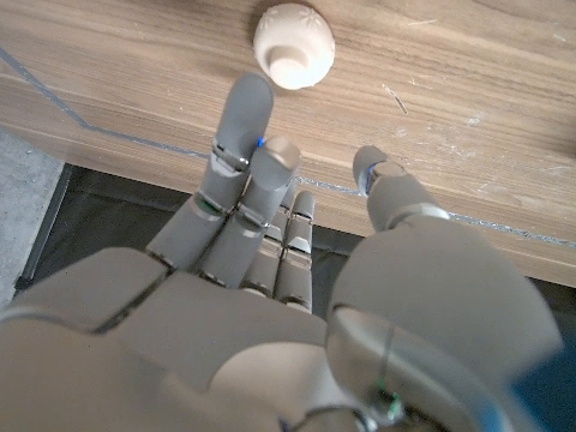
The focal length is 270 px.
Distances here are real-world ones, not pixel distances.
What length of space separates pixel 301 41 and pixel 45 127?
476 mm

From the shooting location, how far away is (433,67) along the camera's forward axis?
0.579 feet

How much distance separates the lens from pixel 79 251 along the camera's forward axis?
591 millimetres

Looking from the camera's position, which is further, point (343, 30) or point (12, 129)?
point (12, 129)

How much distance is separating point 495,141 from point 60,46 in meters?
0.375

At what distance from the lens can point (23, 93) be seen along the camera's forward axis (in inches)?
12.69

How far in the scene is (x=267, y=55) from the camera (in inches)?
6.53

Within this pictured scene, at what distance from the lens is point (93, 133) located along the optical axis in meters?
0.399

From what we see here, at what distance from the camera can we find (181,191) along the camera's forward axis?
2.009 ft

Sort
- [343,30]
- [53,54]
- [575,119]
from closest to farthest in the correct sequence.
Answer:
[343,30] → [575,119] → [53,54]

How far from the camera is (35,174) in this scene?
0.565m

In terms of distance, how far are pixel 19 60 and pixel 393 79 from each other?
0.350m

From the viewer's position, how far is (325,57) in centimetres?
16.3

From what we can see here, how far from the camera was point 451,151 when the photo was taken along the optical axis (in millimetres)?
256

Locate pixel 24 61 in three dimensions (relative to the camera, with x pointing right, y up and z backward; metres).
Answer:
(-0.262, 0.141, -0.261)

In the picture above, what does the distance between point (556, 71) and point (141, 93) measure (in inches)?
12.75

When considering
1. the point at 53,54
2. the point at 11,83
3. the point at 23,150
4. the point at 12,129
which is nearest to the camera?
the point at 53,54

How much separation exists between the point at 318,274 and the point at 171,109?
0.451 m

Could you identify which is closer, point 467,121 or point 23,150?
point 467,121

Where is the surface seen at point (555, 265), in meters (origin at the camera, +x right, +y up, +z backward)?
(0.519, -0.091, -0.540)

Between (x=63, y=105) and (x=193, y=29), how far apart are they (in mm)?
263

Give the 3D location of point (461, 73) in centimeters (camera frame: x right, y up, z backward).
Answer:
(10.9, 8.3, -17.7)

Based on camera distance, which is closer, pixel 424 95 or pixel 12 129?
pixel 424 95
